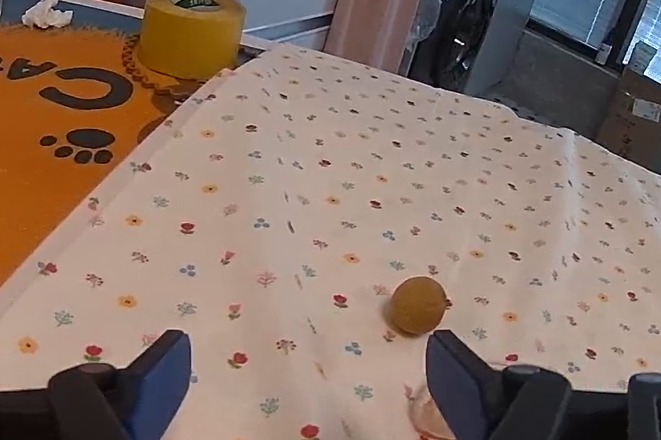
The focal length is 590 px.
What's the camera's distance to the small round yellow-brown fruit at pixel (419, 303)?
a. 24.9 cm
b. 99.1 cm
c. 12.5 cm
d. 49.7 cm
a
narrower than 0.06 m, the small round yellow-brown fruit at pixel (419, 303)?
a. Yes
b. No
a
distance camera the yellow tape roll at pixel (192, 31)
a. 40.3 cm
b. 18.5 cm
a
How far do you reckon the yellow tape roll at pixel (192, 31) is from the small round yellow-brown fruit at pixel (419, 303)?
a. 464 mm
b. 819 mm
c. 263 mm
c
